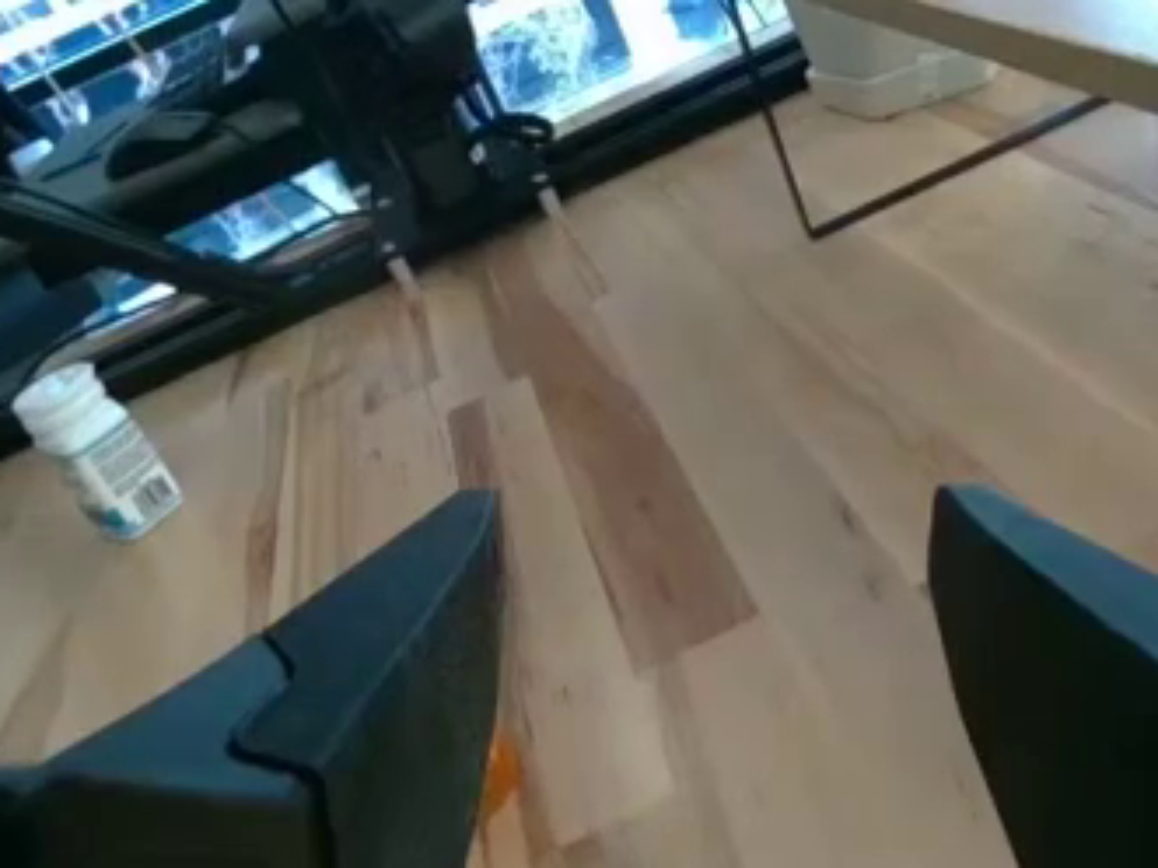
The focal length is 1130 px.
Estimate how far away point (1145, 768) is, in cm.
7.1
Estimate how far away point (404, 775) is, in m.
0.071
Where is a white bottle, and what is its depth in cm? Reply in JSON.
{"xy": [82, 425], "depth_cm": 53.3}
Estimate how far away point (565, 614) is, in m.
0.382
